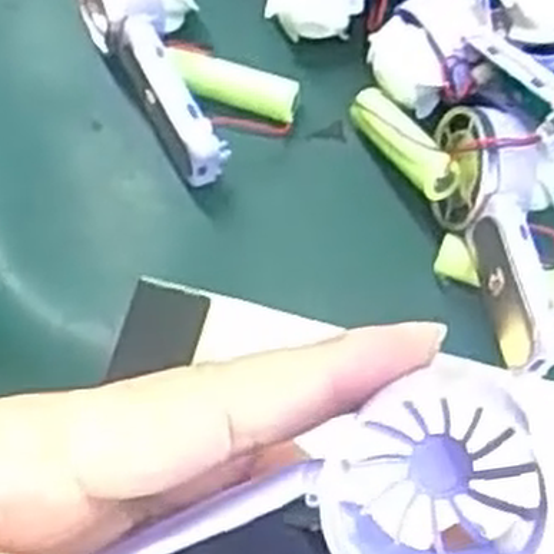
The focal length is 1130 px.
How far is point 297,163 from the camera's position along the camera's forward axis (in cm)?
40.5

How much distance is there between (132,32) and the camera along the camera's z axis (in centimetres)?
39.5

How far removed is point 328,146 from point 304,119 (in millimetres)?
13

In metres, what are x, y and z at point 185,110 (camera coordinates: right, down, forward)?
(-0.031, -0.055, 0.387)

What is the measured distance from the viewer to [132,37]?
396 mm

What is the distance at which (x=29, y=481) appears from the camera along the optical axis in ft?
0.609

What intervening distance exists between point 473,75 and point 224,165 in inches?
3.50

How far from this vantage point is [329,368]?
20.5cm

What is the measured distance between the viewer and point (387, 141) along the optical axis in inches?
15.21

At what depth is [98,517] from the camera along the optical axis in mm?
208

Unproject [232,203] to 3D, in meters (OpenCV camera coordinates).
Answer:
(-0.015, -0.025, 0.399)

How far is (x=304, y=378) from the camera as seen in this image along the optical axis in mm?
203

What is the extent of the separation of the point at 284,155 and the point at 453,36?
0.231 feet

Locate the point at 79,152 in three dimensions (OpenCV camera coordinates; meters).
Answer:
(-0.071, -0.044, 0.414)

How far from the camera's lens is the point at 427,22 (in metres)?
0.388
